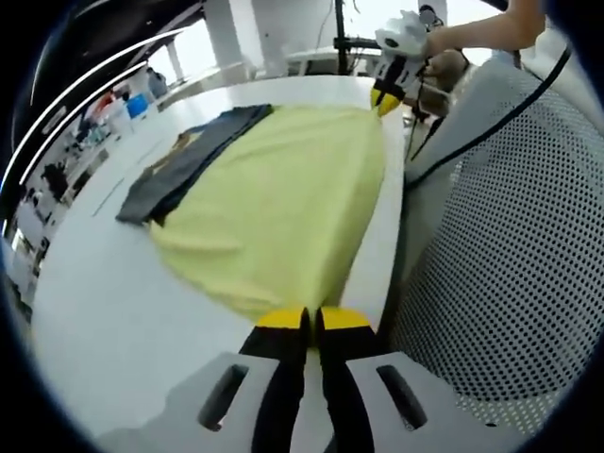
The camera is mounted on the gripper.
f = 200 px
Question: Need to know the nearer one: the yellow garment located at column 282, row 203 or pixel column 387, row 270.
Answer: Closer: pixel column 387, row 270

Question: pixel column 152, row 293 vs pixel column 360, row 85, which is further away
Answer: It's pixel column 360, row 85.

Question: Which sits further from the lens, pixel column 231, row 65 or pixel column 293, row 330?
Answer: Pixel column 231, row 65.

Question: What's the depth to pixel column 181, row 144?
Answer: 31.2 centimetres.

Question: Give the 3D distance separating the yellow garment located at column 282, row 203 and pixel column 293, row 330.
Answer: Around 12.2 centimetres, point to point.

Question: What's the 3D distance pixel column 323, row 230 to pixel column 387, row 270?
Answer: Estimated: 5.7 centimetres.

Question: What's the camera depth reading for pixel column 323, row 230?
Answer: Its depth is about 15.4 centimetres.

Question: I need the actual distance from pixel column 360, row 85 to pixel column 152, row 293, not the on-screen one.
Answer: Roughly 58.7 centimetres in a straight line.

